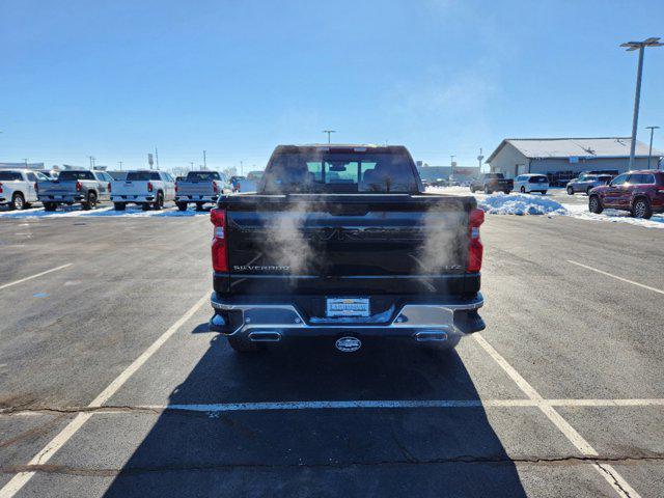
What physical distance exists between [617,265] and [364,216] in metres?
8.03

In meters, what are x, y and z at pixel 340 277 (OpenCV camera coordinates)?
(0.07, 0.22, 3.28)

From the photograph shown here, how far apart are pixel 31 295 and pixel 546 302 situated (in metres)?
7.80

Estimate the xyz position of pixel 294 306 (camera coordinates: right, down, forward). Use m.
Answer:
(-0.29, 0.44, 3.27)

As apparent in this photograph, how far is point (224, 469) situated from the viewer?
8.61ft

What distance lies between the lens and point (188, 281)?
745 cm

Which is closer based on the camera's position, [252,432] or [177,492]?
[177,492]

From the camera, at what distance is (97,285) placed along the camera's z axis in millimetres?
7168

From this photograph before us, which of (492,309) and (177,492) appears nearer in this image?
(177,492)

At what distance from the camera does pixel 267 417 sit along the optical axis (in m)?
3.19

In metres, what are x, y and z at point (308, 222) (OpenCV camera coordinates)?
(-0.17, -0.20, 3.19)

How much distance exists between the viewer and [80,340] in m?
4.73

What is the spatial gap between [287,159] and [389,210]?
2.26m

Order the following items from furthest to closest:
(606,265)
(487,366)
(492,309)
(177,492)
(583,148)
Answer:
(583,148) > (606,265) > (492,309) > (487,366) > (177,492)

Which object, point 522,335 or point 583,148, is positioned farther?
point 583,148

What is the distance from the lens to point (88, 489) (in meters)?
2.46

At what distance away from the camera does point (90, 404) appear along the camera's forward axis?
3.41m

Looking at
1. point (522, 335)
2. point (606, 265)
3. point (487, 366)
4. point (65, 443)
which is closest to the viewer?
point (65, 443)

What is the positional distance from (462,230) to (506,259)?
671cm

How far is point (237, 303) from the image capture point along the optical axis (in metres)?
3.28

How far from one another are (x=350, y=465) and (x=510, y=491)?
93cm

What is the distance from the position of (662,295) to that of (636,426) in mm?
4584

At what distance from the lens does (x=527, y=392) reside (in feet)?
11.8
